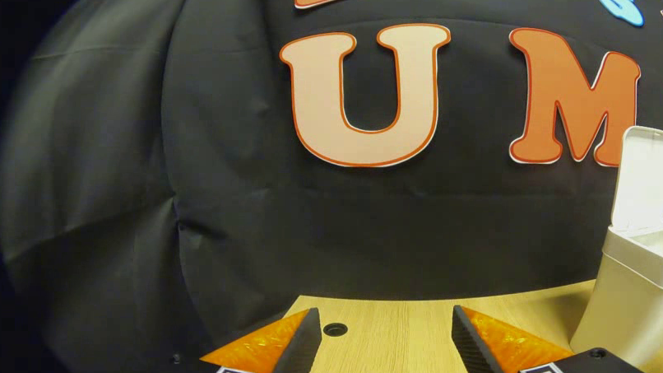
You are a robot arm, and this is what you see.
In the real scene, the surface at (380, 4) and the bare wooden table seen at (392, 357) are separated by 81.0 cm, point to point.
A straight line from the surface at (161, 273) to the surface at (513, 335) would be 60.4 cm long.
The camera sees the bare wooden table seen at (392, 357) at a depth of 43.1 cm.
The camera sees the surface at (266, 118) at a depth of 55.1 cm.
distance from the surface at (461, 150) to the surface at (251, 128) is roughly 43.1 cm
